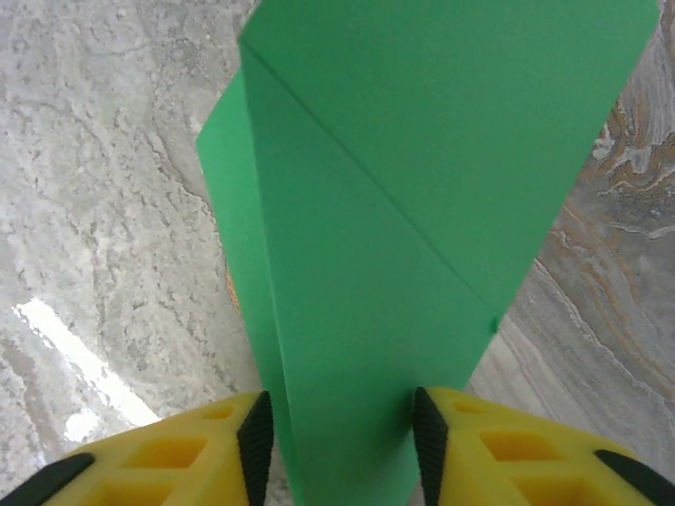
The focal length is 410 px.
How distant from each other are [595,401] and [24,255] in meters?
0.16

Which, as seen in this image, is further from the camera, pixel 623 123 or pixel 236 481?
pixel 623 123

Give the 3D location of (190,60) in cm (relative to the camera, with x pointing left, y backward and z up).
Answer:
(4.0, -11.1, 5.3)

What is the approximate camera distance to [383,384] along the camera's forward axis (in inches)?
3.49

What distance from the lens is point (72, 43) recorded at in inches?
4.31

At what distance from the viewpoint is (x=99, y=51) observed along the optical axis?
11.0 cm

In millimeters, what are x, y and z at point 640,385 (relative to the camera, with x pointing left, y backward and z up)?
(-84, -113, -37)

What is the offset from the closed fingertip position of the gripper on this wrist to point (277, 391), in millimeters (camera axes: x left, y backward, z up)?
(16, -9, 1)

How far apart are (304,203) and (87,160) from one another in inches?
2.87

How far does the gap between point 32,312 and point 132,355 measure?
0.091 ft

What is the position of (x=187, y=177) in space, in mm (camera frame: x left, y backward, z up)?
(40, -109, 20)

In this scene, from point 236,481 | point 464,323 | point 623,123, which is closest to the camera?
point 236,481

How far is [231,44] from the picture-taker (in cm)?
11.2

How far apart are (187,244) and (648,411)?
13.3 cm

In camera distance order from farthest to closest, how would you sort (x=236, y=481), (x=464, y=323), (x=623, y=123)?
(x=623, y=123) → (x=464, y=323) → (x=236, y=481)

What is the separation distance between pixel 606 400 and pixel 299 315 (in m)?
0.09

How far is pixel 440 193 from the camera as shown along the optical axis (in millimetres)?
85

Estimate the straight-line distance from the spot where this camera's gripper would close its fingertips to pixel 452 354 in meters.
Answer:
0.03

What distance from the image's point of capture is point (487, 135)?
0.09m

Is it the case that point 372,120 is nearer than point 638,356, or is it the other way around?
point 372,120

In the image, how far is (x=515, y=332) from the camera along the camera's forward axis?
0.366 feet

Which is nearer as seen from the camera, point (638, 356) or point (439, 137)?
point (439, 137)

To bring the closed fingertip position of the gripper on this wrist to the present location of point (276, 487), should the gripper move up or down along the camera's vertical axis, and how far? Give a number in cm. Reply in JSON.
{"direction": "down", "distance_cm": 2.5}

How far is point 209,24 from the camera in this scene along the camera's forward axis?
11.2 cm

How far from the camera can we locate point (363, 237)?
0.08 metres

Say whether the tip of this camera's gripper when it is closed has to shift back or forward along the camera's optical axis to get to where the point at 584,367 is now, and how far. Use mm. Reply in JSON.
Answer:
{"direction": "forward", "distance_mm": 19}

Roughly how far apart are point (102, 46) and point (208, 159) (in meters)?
0.04
